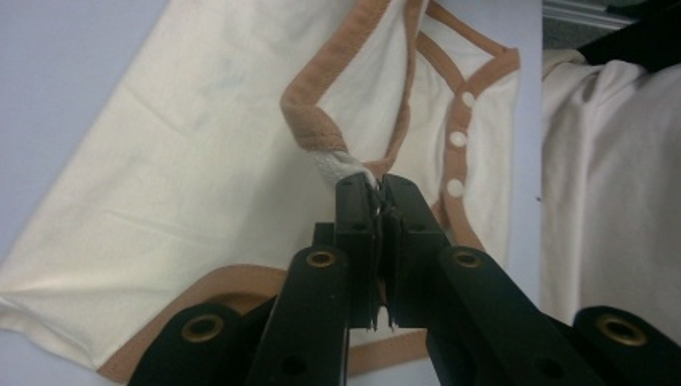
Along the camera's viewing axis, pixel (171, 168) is 18.1 centimeters out.
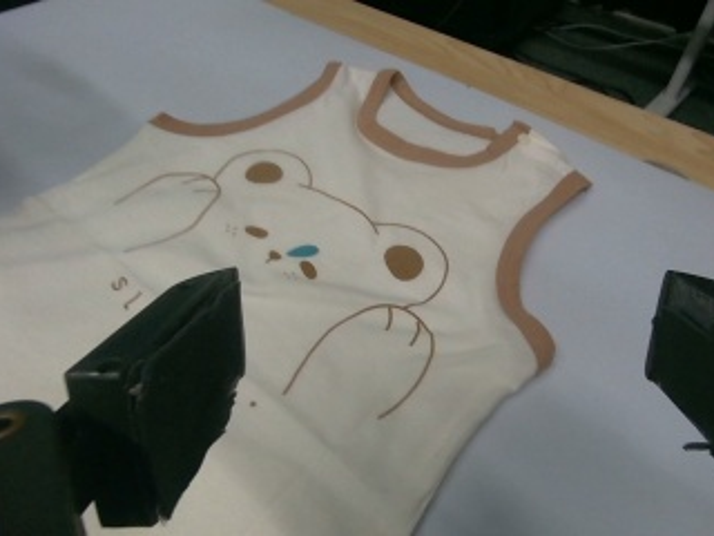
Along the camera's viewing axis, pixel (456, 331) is 22.5 centimeters out.
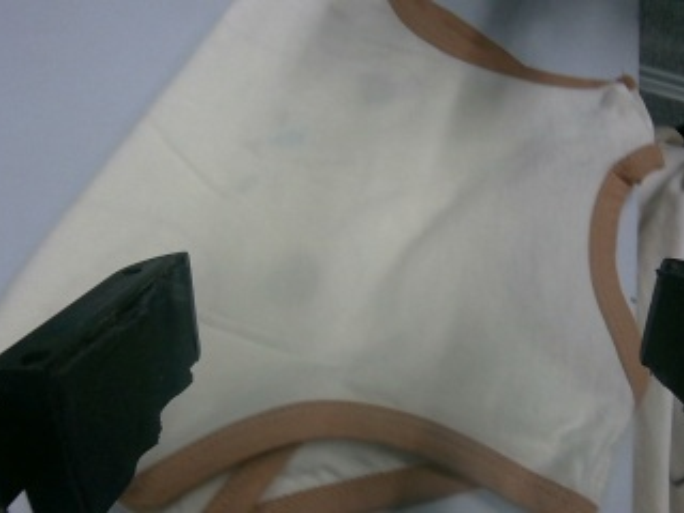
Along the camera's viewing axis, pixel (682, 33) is 114.2 centimeters out.
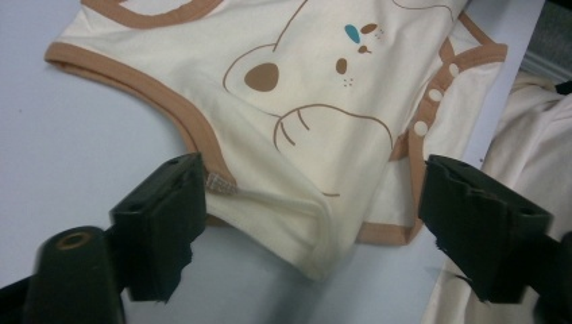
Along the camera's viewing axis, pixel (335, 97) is 18.3 centimeters out.
